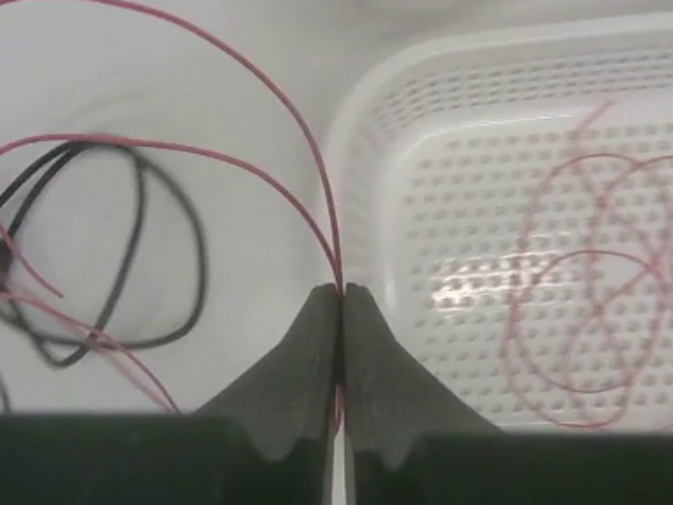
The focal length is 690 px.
Say the depth of the spot at pixel <412, 159>. A rough figure will do. Reply in plain English.
The camera is separated from the spot at pixel <412, 159> by 43cm.

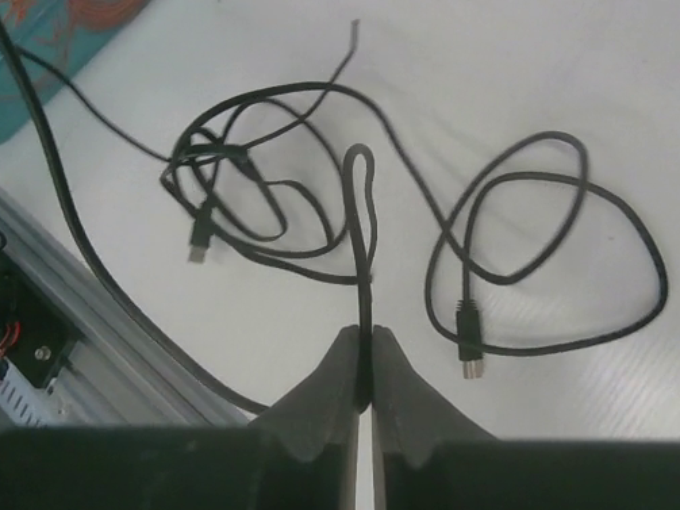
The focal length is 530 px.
Say the depth of the spot at pixel <77, 379>. A rough figure will do. Reply in plain English.
The camera is separated from the spot at pixel <77, 379> by 49cm.

